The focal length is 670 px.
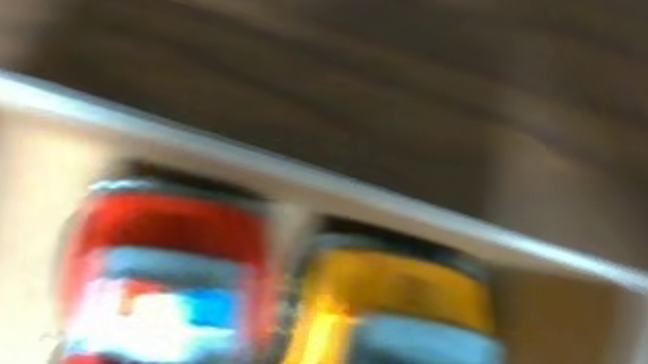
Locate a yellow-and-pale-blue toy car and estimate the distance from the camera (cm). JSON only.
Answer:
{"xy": [418, 352], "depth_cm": 16.5}

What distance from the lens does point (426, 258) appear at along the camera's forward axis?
20.4 centimetres

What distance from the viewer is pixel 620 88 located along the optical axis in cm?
26.6

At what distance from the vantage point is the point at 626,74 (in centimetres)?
26.6

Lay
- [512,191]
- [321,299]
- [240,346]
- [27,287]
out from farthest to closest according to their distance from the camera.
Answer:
[512,191] → [27,287] → [321,299] → [240,346]

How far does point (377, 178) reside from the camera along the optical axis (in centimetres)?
24.4

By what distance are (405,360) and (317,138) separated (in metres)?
0.099

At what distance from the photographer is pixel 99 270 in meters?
0.157

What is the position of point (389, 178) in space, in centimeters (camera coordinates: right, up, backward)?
(2.3, 0.1, -24.5)

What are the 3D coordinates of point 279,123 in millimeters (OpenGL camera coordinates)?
(-16, 20, -238)

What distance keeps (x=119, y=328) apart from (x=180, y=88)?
10.4 cm

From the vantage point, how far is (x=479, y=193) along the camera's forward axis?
252 mm

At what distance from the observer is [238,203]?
0.190 m

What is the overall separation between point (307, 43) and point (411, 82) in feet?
0.134

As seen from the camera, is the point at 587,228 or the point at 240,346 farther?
the point at 587,228

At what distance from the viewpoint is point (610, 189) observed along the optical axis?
0.262 metres

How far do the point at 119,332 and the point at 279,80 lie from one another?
11.7 centimetres

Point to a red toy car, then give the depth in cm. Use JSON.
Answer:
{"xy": [166, 289], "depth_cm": 15.7}

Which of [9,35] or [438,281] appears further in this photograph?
[9,35]
